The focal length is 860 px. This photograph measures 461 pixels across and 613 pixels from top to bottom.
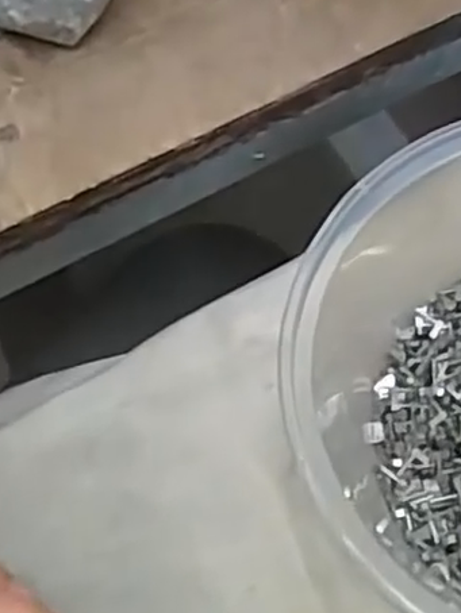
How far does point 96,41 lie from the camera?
0.31 m

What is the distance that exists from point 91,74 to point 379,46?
0.331 feet

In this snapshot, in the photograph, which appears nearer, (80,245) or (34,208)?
(34,208)

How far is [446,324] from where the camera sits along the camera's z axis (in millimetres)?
253

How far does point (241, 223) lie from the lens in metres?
0.45

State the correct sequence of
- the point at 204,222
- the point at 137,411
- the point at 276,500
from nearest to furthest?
the point at 276,500 → the point at 137,411 → the point at 204,222

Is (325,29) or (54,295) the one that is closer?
(325,29)

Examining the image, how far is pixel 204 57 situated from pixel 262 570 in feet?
0.56

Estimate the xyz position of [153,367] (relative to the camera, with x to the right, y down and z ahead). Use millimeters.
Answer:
(-25, 20, 288)

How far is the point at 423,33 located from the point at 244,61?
0.209 feet

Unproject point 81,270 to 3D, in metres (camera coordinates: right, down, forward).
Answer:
(-0.076, -0.019, 0.460)

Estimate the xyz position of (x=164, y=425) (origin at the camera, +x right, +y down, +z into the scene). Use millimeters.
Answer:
(-20, 37, 274)

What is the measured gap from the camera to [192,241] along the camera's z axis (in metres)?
0.46

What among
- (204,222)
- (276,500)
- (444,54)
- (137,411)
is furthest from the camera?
(204,222)

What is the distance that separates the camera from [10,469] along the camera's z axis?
27.7 cm

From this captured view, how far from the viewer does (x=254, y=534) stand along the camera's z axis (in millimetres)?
252

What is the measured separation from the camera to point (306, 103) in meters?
0.30

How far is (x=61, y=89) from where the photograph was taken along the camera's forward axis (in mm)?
303

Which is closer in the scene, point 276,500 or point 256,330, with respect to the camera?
point 276,500

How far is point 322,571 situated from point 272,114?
148 millimetres

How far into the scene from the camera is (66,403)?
0.946 feet

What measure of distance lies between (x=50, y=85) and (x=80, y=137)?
2.6cm

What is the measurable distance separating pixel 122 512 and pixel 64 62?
0.515 feet
